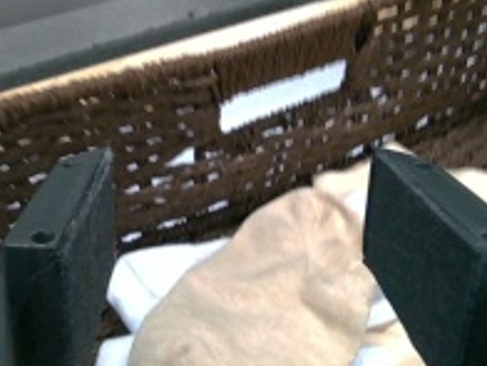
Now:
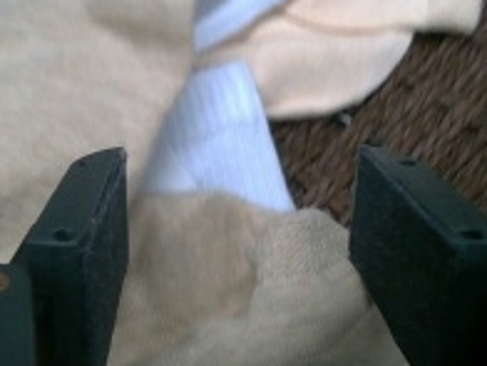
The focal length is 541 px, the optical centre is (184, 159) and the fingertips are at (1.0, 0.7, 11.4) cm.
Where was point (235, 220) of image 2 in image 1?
out of view
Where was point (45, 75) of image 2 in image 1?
[272, 329]
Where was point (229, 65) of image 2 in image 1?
[376, 348]
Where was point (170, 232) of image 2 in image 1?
out of view
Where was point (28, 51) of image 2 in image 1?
[260, 308]
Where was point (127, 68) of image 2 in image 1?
[320, 339]
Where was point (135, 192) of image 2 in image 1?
out of view
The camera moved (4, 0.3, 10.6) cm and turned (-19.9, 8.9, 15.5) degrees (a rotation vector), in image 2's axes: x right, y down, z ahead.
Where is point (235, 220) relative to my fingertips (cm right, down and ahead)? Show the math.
In image 1: out of view, so can't triangulate
Depth ≈ 12.7 cm
Right of the camera = (x - centre x) · depth / focal length = (235 - 184) · 12.7 / 541 = 1.2 cm
Down from the camera = (y - centre y) · depth / focal length = (220 - 159) · 12.7 / 541 = 1.4 cm
From the fingertips = (right, down, depth) - fingertips = (1.2, 1.4, 12.7) - (1.0, 0.7, 11.4) = (0.2, 0.7, 1.3) cm
Is that point where the fingertips would close? maybe
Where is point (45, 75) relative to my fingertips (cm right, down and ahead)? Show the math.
In image 1: (272, 329)
Lens distortion: small
With the camera's turn undone = (272, 329) rotated by (19.9, -8.9, -15.5) degrees = (201, 120)
Disparity in x = 201 - 45 = 156 px
Pixels from centre = 201 - 184 = 17 px
Depth = (focal length · move right - pixels from centre · move ahead) / disparity = (541 · 4 - 17 · 10.6) / 156 = (2164 - 180.2) / 156 = 1983.8 / 156 = 12.7 cm
Right of the camera = (x - centre x) · depth / focal length = (45 - 184) · 12.7 / 541 = -3.3 cm
Down from the camera = (y - centre y) · depth / focal length = (75 - 159) · 12.7 / 541 = -2.0 cm
From the fingertips = (right, down, depth) - fingertips = (-3.3, -2.0, 12.7) - (1.0, 0.7, 11.4) = (-4.3, -2.7, 1.3) cm
Is that point where the fingertips would close? no
